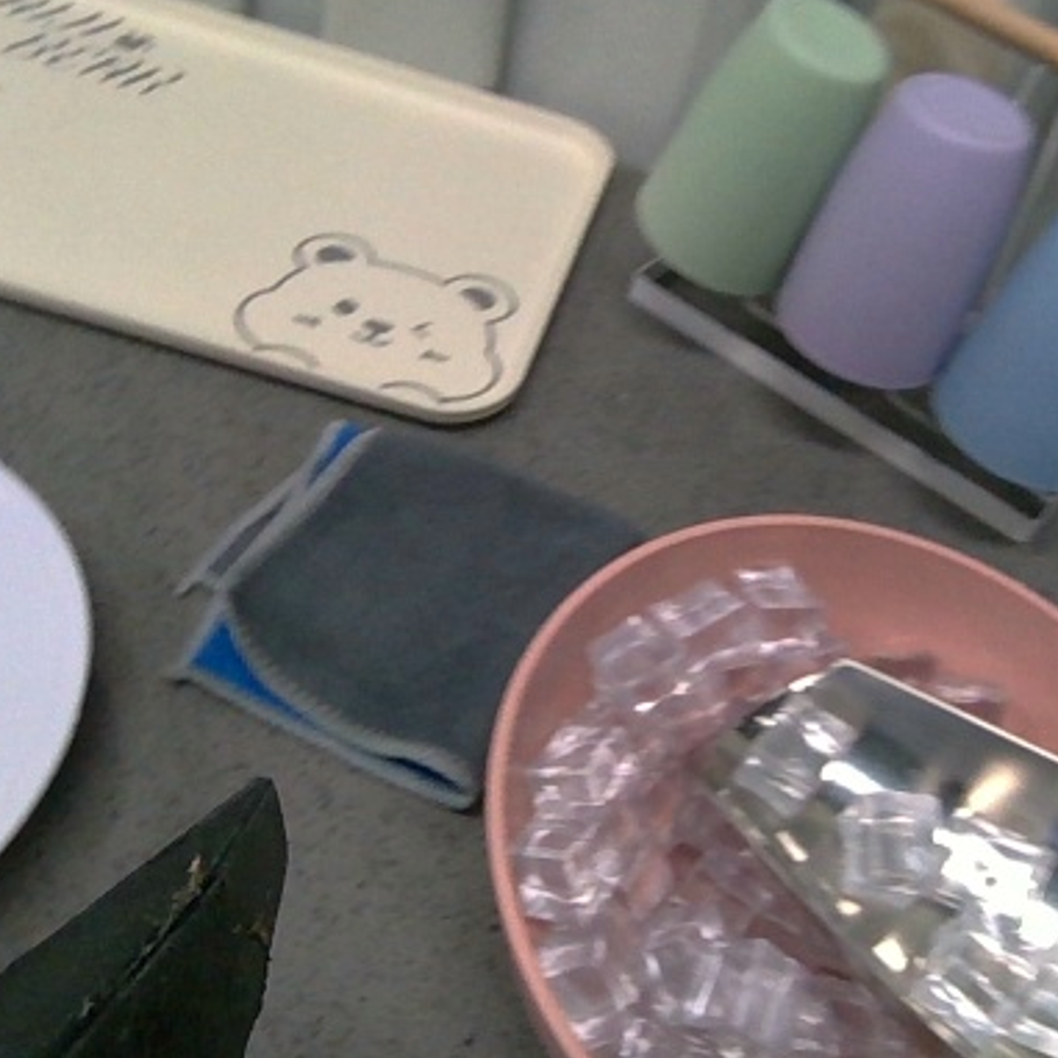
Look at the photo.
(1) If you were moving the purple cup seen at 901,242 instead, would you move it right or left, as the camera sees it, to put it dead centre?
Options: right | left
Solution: left
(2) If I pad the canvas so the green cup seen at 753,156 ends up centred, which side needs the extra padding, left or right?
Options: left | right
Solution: right
